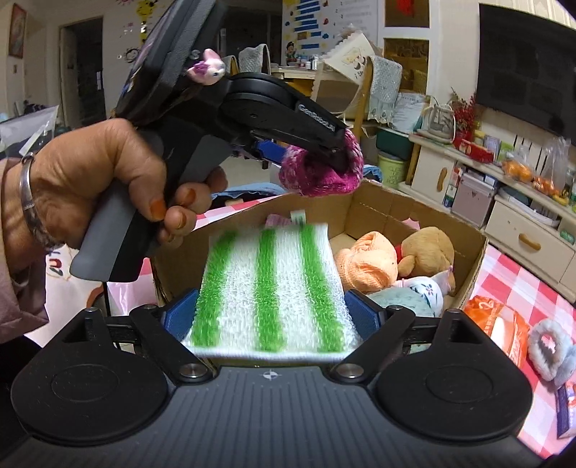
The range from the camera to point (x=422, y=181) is 1361 mm.
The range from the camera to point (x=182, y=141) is 139 mm.
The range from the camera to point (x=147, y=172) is 118 mm.
